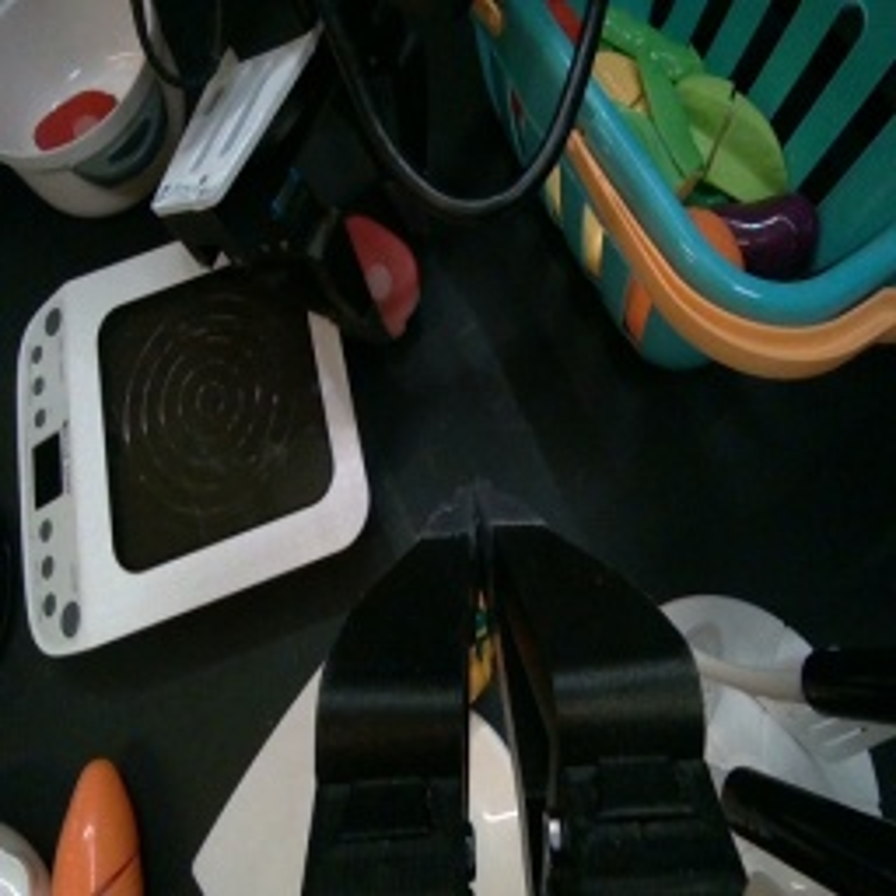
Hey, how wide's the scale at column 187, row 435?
Approx. 17.1 cm.
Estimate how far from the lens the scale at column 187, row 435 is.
Approx. 28.0 cm.
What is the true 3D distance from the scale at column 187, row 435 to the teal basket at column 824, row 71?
Approx. 35.1 cm.
